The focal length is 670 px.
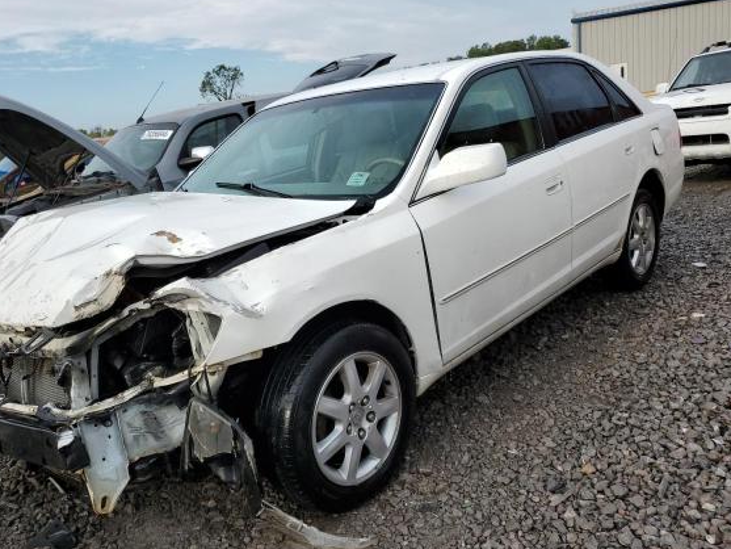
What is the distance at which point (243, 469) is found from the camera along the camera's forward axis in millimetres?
2226

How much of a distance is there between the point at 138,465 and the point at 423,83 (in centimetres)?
223

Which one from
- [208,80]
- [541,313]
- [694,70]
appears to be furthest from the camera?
[208,80]

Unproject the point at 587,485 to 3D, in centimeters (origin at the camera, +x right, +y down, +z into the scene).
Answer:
(87, 83, 267)

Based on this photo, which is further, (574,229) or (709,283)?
(709,283)

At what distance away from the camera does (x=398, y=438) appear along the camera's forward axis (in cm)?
278

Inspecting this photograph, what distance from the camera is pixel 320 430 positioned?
2568 mm

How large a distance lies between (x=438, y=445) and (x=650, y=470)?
34.6 inches

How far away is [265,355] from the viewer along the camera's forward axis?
2492mm

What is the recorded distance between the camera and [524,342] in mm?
4141

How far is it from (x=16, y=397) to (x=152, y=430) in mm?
707

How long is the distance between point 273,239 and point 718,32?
2404 centimetres

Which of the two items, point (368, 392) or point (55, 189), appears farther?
point (55, 189)

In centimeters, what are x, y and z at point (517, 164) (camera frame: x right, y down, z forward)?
(78, -56, 347)

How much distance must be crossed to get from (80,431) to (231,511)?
33.8 inches

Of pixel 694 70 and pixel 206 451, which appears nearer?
pixel 206 451

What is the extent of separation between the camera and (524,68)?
383cm

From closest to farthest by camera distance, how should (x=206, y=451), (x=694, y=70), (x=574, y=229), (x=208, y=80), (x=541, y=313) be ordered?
(x=206, y=451)
(x=574, y=229)
(x=541, y=313)
(x=694, y=70)
(x=208, y=80)

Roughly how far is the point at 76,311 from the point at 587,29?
2533 cm

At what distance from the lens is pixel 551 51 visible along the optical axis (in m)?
4.17

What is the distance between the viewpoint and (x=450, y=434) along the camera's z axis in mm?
3180

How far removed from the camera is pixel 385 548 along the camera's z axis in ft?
8.04

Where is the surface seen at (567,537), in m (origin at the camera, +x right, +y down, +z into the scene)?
(0.71, 0.93, 2.40)
